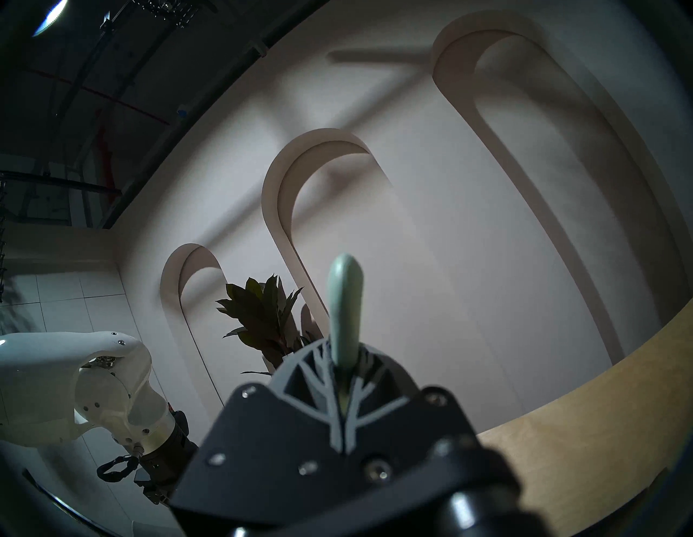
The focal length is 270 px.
- estimated depth of the plant located at (262, 315): 1.4m
- distance the plant located at (262, 315) to the point at (590, 349): 1.7m
- range offset the point at (409, 370) behind the point at (590, 349): 0.5m
- estimated depth of the point at (488, 76): 1.4m
- closer to viewer the point at (582, 389) vs the point at (457, 393): the point at (582, 389)
- the point at (480, 344) depth value: 1.4m
- the point at (196, 367) depth: 2.1m
